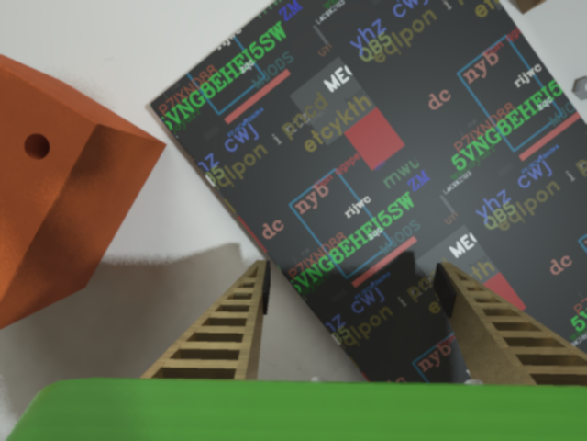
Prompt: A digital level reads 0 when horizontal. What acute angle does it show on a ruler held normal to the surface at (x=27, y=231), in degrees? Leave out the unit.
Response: 90

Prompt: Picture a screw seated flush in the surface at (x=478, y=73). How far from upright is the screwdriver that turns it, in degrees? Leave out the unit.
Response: 0

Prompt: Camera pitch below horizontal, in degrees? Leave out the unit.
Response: 85

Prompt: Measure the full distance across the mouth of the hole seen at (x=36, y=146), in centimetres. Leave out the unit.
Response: 0.8

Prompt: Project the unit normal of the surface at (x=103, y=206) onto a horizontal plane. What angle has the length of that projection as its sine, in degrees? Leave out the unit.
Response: 90

